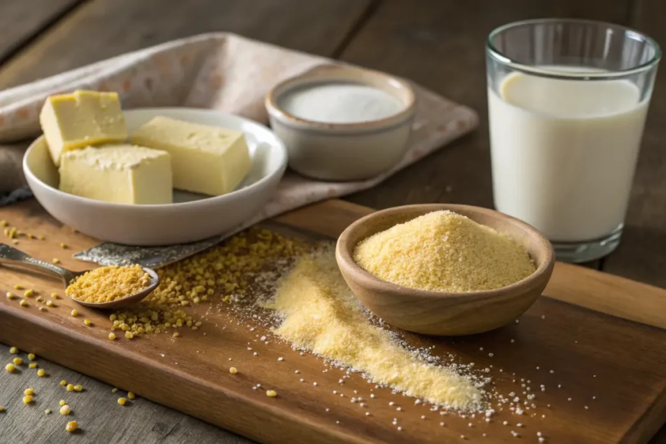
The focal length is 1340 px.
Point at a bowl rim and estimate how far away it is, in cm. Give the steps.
Pixel: (173, 204)
Opposite edges: (27, 181), (287, 158)
Size in the image = √((287 − 27)² + (181 − 158)²) = 261 px
Actual size ≈ 13.0 cm
Distance = focal length × actual size ÷ size in the image = 1340 × 13.0 ÷ 261 = 66.7 cm
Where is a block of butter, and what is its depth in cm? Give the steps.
Pixel: (198, 154)
Opposite edges: (138, 129), (246, 173)
Size in the image = √((246 − 138)² + (173 − 129)²) = 117 px
Actual size ≈ 6.2 cm
Distance = focal length × actual size ÷ size in the image = 1340 × 6.2 ÷ 117 = 71.0 cm
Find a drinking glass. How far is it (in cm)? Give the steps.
Pixel: (567, 127)
Opposite edges: (567, 21), (570, 260)
Size in the image = √((570 − 567)² + (260 − 21)²) = 239 px
Actual size ≈ 12.1 cm
Distance = focal length × actual size ÷ size in the image = 1340 × 12.1 ÷ 239 = 67.8 cm
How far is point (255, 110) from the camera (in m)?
0.795
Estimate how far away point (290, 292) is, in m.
0.640
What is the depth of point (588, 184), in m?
0.671
